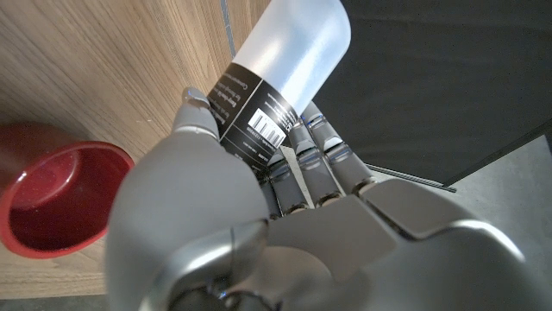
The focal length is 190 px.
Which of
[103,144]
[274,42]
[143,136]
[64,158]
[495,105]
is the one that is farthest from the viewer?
[495,105]

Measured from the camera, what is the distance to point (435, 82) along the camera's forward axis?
58.6 centimetres

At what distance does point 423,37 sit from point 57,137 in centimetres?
73.0

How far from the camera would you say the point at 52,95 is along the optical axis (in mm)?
182

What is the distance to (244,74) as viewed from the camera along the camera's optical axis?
102 millimetres

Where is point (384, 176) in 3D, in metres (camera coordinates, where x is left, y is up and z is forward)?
(-0.629, -0.082, 1.074)

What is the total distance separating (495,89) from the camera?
545 mm

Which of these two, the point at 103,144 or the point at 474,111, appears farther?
the point at 474,111

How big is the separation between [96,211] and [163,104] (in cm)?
16.5

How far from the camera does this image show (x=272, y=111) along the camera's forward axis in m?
0.104

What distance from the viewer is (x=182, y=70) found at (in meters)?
0.319

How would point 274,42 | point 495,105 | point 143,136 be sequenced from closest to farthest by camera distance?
point 274,42
point 143,136
point 495,105

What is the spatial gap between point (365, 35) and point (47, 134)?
0.676 meters

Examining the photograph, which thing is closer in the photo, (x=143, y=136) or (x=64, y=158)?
(x=64, y=158)

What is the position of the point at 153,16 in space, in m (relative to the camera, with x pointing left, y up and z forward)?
(0.154, 0.171, 0.249)

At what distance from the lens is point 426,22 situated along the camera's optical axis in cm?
48.1

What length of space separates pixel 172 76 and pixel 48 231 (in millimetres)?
226

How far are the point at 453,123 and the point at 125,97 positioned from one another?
93.0 centimetres

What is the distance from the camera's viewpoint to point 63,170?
0.675 ft

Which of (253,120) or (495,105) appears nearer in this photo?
(253,120)

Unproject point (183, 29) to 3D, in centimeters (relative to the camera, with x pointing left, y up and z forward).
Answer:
(13.7, 18.6, 29.8)

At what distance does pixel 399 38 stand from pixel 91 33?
658 mm

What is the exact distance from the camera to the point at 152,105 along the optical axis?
285mm
